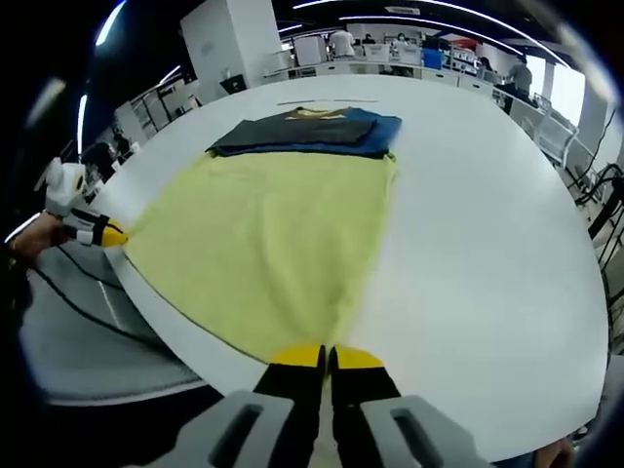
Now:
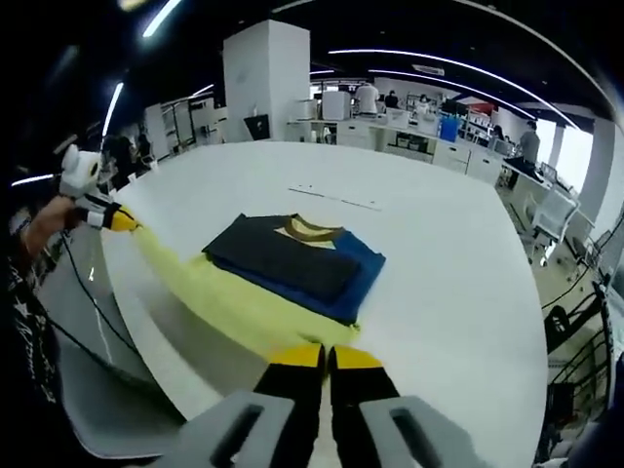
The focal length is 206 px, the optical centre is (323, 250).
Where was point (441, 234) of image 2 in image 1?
[449, 111]
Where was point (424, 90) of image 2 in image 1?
[401, 30]
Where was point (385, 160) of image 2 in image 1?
[374, 76]
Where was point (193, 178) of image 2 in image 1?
[178, 133]
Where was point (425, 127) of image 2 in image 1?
[407, 57]
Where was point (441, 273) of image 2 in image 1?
[463, 132]
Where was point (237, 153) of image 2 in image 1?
[219, 104]
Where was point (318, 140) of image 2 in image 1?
hidden
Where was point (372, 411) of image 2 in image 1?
on the gripper
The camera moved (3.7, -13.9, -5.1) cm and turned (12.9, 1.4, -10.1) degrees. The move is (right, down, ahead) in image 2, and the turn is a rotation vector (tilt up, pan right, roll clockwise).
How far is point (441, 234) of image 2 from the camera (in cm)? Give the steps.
Same point in image 1: (449, 111)
Lens distortion: too large to triangulate
Depth ≈ 42.9 cm
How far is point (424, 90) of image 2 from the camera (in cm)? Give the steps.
Same point in image 1: (401, 30)
Lens distortion: too large to triangulate
Depth ≈ 426.7 cm
